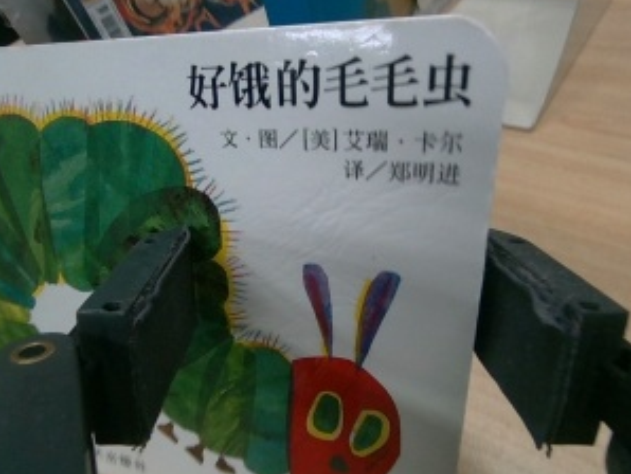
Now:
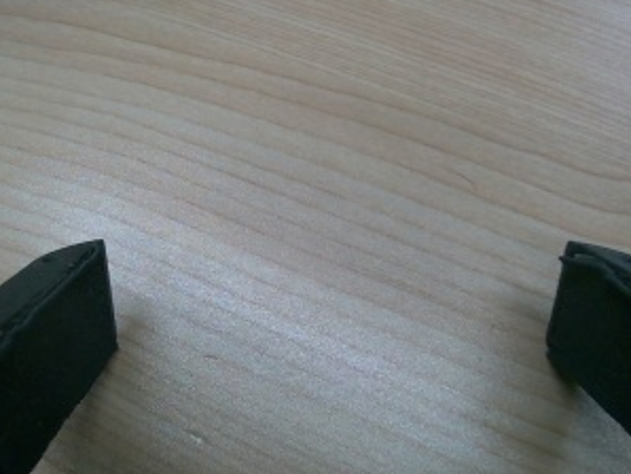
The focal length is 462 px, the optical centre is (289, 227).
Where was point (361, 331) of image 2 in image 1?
out of view
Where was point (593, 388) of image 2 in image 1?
on the gripper
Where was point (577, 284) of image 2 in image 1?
on the gripper
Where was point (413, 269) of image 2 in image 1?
out of view
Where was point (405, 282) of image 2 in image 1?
out of view
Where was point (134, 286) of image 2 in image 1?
out of view
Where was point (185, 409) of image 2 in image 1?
out of view
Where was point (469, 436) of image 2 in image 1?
out of view
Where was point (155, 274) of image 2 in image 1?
out of view
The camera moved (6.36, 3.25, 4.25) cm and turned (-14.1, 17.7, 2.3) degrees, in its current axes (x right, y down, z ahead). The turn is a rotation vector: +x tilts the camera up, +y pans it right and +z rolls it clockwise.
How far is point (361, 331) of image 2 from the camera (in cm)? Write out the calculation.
Match in image 1: out of view, so can't triangulate
Depth by eye ≈ 9.7 cm
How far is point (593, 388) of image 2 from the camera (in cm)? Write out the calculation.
Match in image 1: it moves with the camera, so can't triangulate
Depth by eye ≈ 7.3 cm
